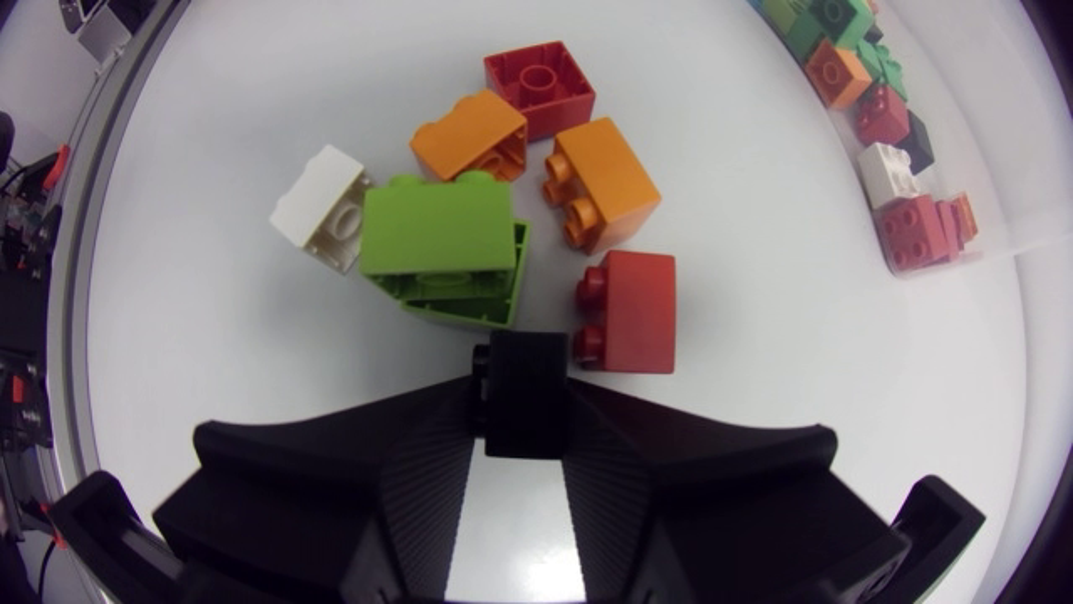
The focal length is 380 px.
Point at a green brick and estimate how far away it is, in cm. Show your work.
Position in the image: (438, 227)
Edge pixels: (363, 238), (512, 233)
Span in the image = sqrt((512 - 363)**2 + (238 - 233)**2) = 149 px
Actual span ~ 3.0 cm
Distance = focal length * actual span / span in the image = 380 * 3.0 / 149 = 7.7 cm
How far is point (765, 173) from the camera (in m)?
0.138
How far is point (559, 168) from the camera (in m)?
0.107
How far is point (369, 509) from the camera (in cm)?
3.4
